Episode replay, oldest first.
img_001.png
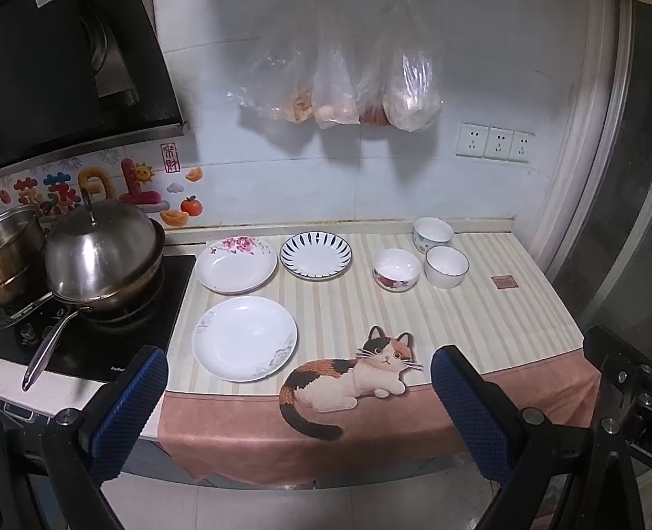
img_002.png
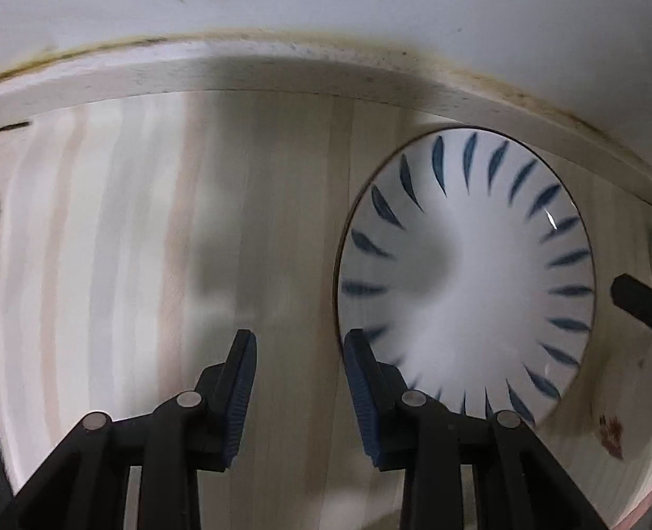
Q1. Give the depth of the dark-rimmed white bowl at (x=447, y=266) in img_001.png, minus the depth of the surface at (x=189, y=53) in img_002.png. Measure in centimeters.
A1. 61.6 cm

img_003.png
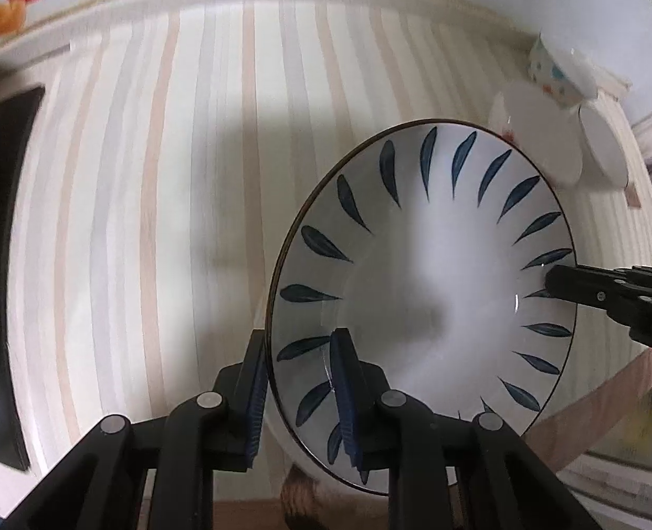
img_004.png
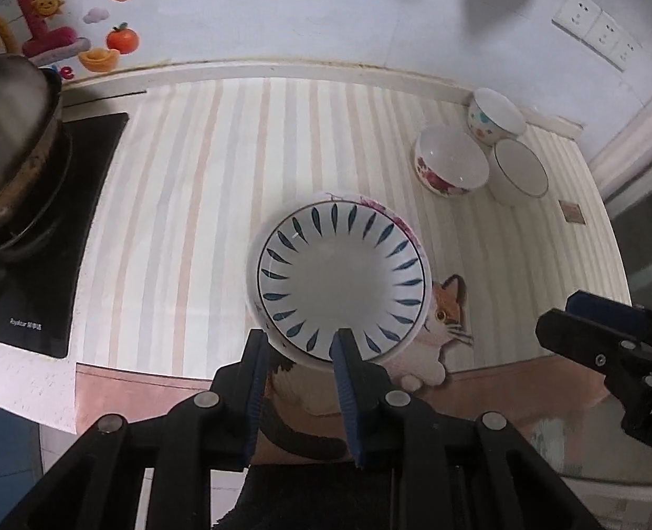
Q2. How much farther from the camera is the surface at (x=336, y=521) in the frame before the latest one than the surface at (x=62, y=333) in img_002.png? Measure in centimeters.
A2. 6.1 cm

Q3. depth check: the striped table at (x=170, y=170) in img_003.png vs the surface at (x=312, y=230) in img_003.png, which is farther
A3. the striped table at (x=170, y=170) in img_003.png

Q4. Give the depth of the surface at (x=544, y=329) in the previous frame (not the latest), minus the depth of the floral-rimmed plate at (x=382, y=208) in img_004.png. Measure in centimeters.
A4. -22.5 cm

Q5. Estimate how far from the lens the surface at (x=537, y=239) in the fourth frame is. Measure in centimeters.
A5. 47.5 cm

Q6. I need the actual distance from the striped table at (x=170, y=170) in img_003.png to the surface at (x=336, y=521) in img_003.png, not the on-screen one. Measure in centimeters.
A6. 32.3 cm

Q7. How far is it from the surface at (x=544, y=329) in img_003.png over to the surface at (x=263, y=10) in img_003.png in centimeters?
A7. 39.2 cm

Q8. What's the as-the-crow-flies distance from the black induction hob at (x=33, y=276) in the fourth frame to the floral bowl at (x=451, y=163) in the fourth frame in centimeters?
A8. 62.9 cm

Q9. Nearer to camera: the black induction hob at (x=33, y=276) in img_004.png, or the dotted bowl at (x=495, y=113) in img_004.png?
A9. the black induction hob

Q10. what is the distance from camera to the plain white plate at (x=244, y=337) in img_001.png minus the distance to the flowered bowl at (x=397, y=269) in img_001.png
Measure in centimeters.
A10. -12.3 cm

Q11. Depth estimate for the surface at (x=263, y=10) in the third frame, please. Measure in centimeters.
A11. 27.1 cm

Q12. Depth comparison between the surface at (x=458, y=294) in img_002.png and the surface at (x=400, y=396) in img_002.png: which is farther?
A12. the surface at (x=458, y=294) in img_002.png

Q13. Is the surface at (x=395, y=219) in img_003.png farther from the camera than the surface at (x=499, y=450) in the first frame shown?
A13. yes

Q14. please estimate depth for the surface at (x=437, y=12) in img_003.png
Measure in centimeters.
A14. 29.6 cm

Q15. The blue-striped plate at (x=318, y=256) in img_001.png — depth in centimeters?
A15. 84.7 cm

